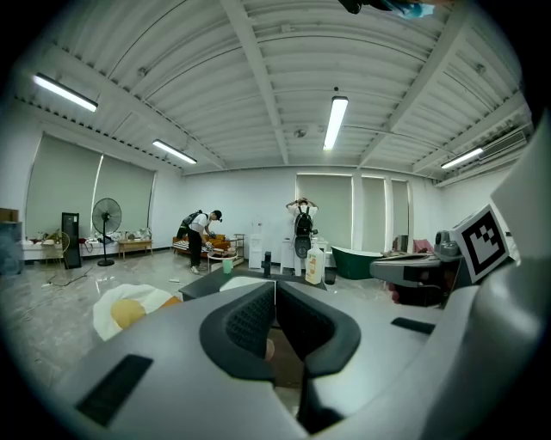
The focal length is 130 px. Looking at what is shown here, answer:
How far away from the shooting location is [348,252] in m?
2.728

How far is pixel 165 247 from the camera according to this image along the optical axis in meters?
3.697

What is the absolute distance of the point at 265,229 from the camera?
3.629 m

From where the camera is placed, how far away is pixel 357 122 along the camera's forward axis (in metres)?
1.800

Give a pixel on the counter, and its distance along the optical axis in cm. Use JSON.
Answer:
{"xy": [204, 281], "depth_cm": 72.3}

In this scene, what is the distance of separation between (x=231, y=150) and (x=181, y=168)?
251.0 centimetres

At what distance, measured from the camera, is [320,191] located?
140.64 inches

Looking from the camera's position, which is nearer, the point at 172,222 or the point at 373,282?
the point at 373,282

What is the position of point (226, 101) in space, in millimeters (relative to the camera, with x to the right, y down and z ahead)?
(-735, -1802, 1557)

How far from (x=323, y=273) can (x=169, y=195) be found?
5.306 m

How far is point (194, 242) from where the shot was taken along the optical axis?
2.473 m

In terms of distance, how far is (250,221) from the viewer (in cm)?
371.9

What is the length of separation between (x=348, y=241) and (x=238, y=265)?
3.079 m

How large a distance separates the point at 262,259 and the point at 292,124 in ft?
10.800

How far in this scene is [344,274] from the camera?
2.745 meters

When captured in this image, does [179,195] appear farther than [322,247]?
Yes

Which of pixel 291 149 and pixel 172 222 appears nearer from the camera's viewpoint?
pixel 291 149

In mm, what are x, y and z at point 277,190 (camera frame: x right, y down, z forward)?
(92, -786, 3672)
